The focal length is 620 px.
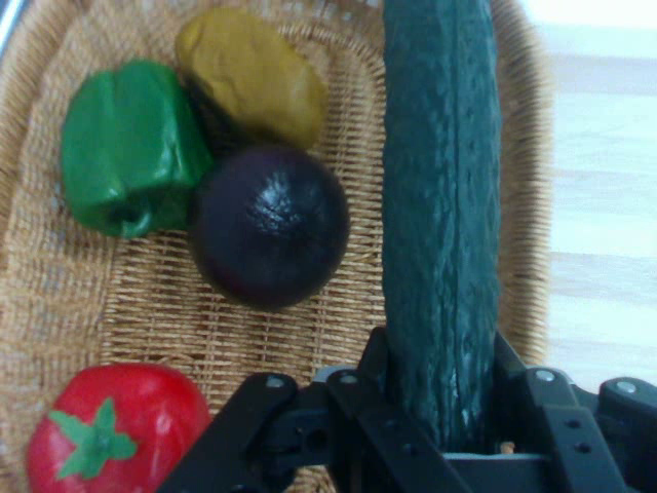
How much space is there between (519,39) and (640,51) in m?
0.120

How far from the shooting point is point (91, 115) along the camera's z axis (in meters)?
0.307

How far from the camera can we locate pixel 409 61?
0.502 feet

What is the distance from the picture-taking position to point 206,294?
34.3 cm

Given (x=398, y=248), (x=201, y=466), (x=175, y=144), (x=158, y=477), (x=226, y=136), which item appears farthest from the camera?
(x=226, y=136)

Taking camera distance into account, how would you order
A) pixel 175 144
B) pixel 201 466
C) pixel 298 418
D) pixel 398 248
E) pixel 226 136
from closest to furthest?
1. pixel 201 466
2. pixel 298 418
3. pixel 398 248
4. pixel 175 144
5. pixel 226 136

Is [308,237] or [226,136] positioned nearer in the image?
[308,237]

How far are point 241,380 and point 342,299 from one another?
0.227ft

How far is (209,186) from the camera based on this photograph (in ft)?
0.946

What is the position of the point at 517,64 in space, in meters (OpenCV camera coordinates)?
(0.088, -0.085, 0.293)

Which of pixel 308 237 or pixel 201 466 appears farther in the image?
pixel 308 237

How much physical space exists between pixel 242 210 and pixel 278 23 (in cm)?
15.5

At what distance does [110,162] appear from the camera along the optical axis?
297mm

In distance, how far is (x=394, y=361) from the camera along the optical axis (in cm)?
15.3

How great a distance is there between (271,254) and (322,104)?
0.096 metres

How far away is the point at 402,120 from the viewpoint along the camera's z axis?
0.502 feet

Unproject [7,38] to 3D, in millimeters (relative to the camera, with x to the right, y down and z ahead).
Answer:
(-165, -107, 321)

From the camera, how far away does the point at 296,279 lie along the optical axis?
0.922 feet

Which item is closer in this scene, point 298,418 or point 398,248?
point 298,418

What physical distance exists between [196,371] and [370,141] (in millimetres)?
160

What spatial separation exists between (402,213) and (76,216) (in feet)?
0.679

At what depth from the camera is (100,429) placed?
0.875 feet

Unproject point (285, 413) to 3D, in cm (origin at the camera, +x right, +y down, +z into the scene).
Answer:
(-0.9, 3.5, 12.8)
